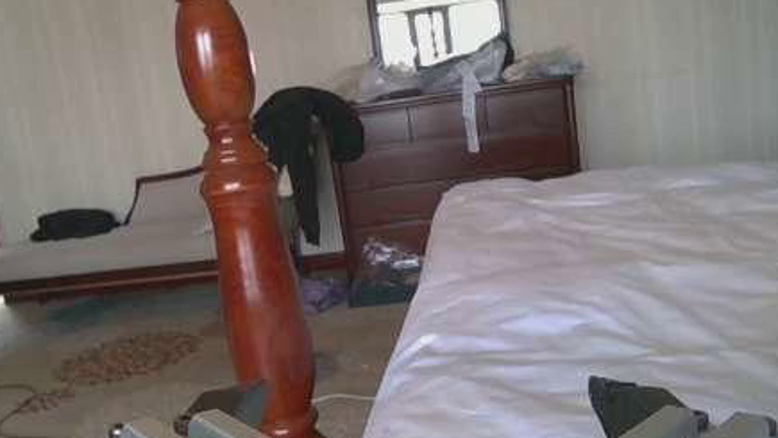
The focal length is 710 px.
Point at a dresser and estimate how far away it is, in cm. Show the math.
Location: (415, 158)
Edges: (337, 190), (578, 158)
Size in pixels = √((578 − 337)² + (190 − 158)²) = 243 px
Physical size ≈ 114.5 cm
Distance from the camera = focal length × physical size / size in pixels = 710 × 114.5 / 243 = 334.5 cm
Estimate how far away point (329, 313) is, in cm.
312.9
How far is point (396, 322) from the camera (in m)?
2.87
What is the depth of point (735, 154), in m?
3.66
